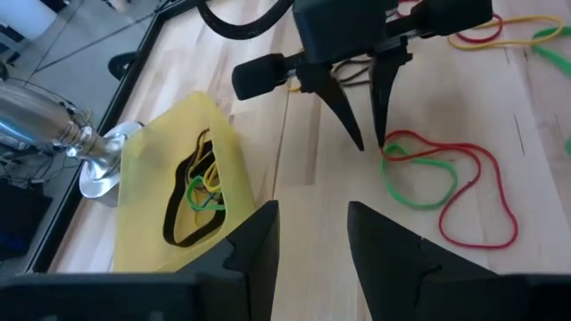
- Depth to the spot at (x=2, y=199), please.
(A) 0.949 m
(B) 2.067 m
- B
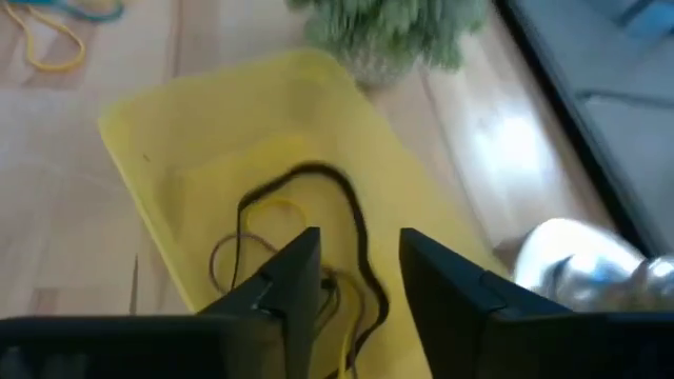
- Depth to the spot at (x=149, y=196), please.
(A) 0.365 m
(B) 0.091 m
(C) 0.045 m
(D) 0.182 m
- D
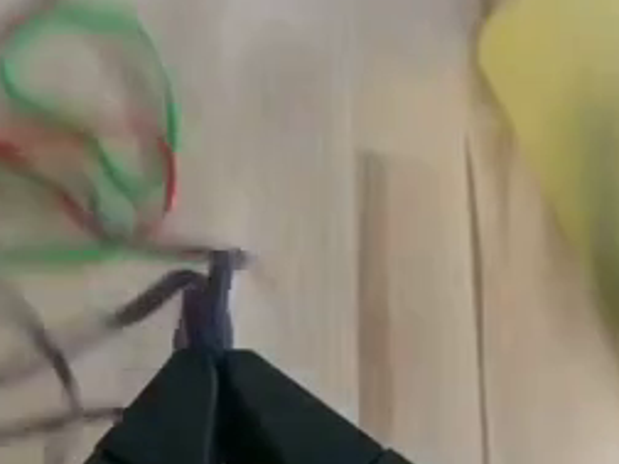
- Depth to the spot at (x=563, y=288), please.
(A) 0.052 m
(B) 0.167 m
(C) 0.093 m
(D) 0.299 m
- D
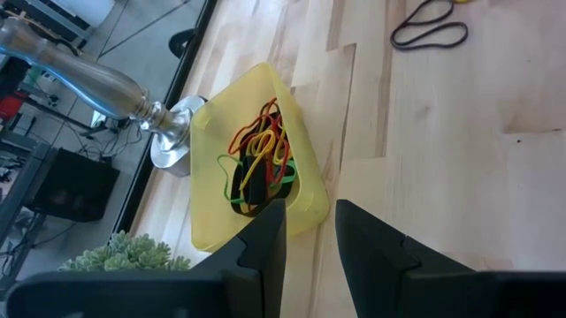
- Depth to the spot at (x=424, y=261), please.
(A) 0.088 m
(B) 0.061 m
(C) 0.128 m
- B
